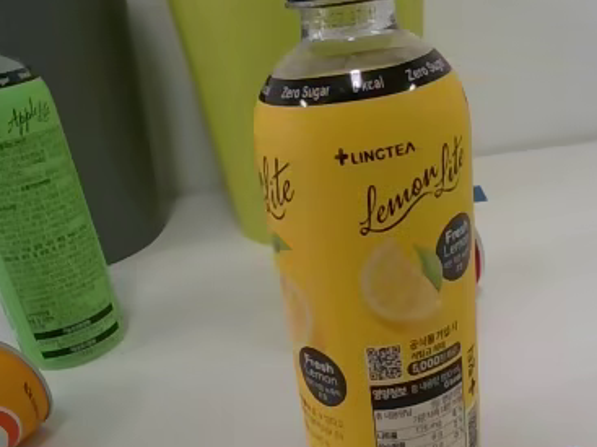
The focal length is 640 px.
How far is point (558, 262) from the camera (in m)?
0.420
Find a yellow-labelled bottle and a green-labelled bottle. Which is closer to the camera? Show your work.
Yellow-labelled bottle: pixel (363, 153), depth ≈ 16.0 cm
Green-labelled bottle: pixel (7, 156), depth ≈ 32.1 cm
Depths: 16.0 < 32.1
Closer: yellow-labelled bottle
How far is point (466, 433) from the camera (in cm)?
21.4
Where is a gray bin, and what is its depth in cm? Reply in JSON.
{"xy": [72, 20], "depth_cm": 43.2}
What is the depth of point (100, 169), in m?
0.480
